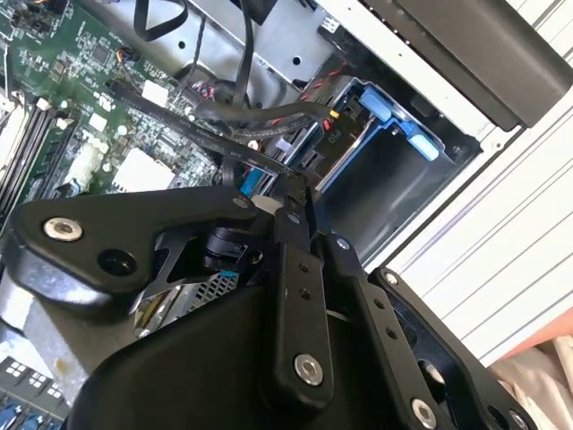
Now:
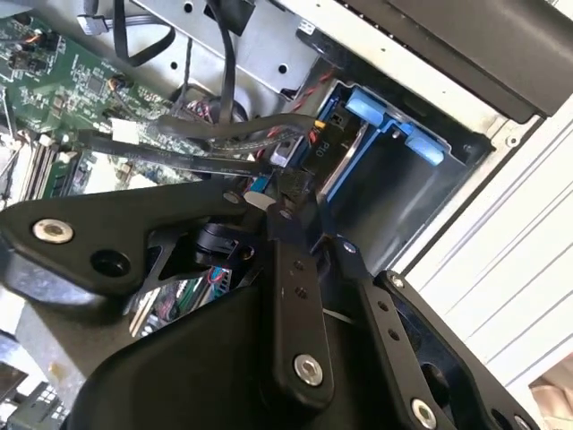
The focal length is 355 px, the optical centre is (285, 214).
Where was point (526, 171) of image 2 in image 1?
[496, 179]
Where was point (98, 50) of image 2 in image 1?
[106, 20]
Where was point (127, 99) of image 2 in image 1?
[132, 72]
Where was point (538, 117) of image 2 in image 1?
[520, 127]
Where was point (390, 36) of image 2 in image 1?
[406, 42]
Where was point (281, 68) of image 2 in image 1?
[295, 60]
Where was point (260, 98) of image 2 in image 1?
[263, 86]
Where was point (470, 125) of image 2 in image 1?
[464, 128]
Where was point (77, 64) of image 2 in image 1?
[83, 31]
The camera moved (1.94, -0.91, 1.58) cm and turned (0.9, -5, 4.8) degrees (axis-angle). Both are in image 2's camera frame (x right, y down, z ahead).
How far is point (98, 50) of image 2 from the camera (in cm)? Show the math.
Match in image 1: (106, 20)
Lens distortion: small
Corrected for the turn = (106, 20) rotated by (-0.9, 5, -4.8) degrees = (130, 48)
Parallax in x = 130 - 98 = 32 px
Pixels from centre = 130 - 285 = -155 px
Depth = (focal length * move right - pixels from centre * move ahead) / parallax = (355 * 1.94 - (-155) * 1.58) / 32 = (688.7 - (-244.9)) / 32 = 933.6 / 32 = 29.2 cm
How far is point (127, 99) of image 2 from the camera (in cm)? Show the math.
Match in image 1: (132, 72)
Lens distortion: small
Corrected for the turn = (132, 72) rotated by (-0.9, 5, -4.8) degrees = (158, 95)
Parallax in x = 158 - 127 = 31 px
Pixels from centre = 158 - 285 = -127 px
Depth = (focal length * move right - pixels from centre * move ahead) / parallax = (355 * 1.94 - (-127) * 1.58) / 31 = (688.7 - (-200.66)) / 31 = 889.36 / 31 = 28.7 cm
